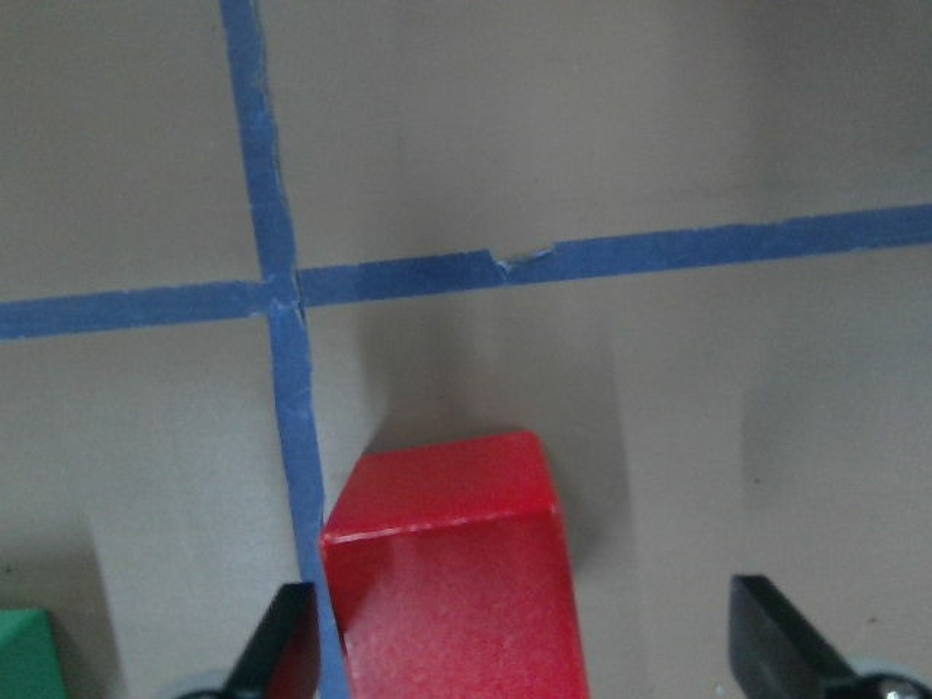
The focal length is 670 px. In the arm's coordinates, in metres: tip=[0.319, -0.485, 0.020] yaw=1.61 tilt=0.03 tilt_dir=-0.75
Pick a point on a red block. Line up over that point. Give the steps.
Red block: pixel (444, 542)
Spot straight below the gripper: (520, 597)
Offset right in the picture ~ -0.016 m
Offset up in the picture ~ 0.024 m
Picture right, in the arm's axes = (cos(yaw), sin(yaw)) = (cos(1.61), sin(1.61)) = (-0.039, 0.999)
Picture up, in the arm's axes = (-sin(yaw), cos(yaw)) = (-0.999, -0.039)
Move = offset right * picture right + offset up * picture up = -0.016 * (-0.039, 0.999) + 0.024 * (-0.999, -0.039) = (-0.023, -0.017) m
Goal = tip + move = (0.319, -0.485) + (-0.023, -0.017) = (0.296, -0.502) m
Distance to move = sqrt((-0.023)**2 + (-0.017)**2) = 0.029 m
Lined up to begin with (within 0.02 m)? 0.029 >= 0.02, so no
